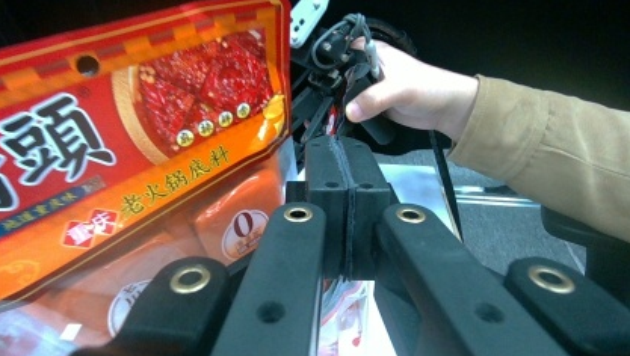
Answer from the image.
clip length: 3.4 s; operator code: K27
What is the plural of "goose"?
Geese
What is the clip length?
3.4 s
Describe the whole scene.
Black gripper fingers with metal-ringed holes reach into the view from the bottom. A large red and orange package with Chinese writing is on the left, with more orange packaging under it. On the right, a hand in a tan sleeve grips a dark device with cables.
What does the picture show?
A black gripper is seen up close beside a red and orange food package, with a person's hand holding part of a device behind it.
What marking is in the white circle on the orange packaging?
A ring-shaped symbol, like an O
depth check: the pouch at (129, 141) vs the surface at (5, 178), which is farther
the pouch at (129, 141)
